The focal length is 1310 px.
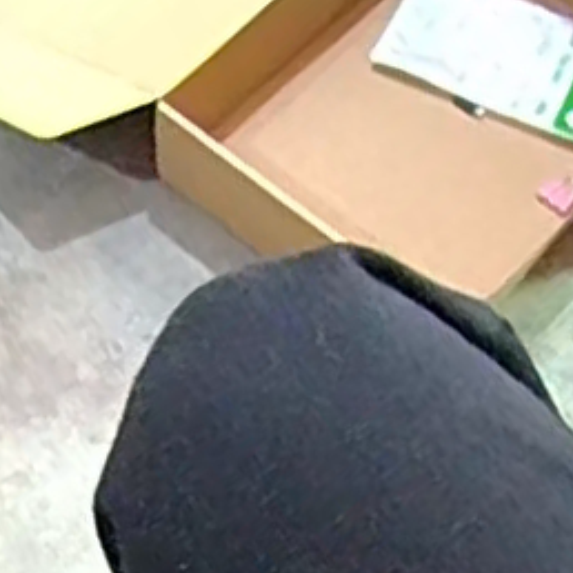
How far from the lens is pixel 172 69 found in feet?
3.10

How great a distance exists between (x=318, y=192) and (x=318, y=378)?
0.68 m

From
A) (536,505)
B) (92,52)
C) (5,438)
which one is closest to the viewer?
(536,505)

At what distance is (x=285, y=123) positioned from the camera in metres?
1.02

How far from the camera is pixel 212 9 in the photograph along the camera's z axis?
1.00 m

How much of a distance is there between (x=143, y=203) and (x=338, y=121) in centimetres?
16.8

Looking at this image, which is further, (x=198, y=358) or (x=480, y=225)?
(x=480, y=225)

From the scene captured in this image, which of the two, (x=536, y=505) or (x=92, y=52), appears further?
(x=92, y=52)

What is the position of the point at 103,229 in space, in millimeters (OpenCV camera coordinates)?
(-135, -42, 964)

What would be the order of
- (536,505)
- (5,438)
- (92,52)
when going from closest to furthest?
(536,505)
(5,438)
(92,52)

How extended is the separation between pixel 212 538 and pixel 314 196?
68.2 cm

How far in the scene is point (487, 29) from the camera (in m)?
1.09

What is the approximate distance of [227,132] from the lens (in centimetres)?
98.4

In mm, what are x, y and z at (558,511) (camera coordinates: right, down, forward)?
(68, 57, 333)

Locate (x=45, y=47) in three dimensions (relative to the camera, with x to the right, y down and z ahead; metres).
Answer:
(-0.184, -0.182, 1.002)

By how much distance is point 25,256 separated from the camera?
0.95 metres

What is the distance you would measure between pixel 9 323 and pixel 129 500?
0.59 m

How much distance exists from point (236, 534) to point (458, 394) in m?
0.07

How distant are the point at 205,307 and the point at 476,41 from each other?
2.493ft

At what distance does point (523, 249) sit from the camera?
1.00m

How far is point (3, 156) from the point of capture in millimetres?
997

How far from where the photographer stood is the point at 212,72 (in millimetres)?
955

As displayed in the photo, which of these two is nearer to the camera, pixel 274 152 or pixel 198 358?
pixel 198 358
